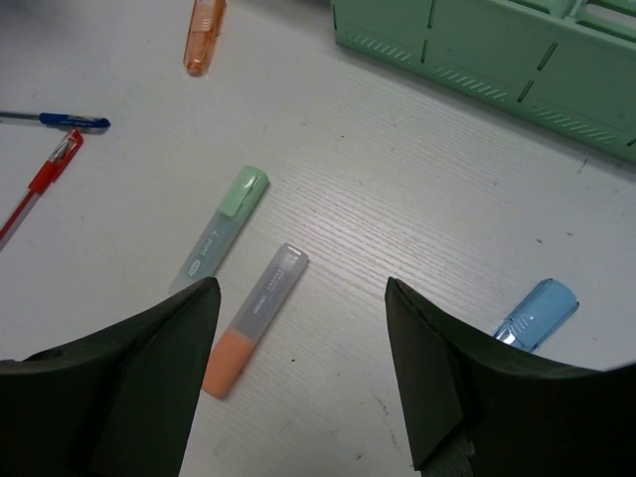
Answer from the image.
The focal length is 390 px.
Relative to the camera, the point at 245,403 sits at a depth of 27.5 centimetres.
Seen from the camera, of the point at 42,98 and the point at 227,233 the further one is the point at 42,98.
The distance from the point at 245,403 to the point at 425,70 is 29.1 centimetres.
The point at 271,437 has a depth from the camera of 26.7 centimetres.
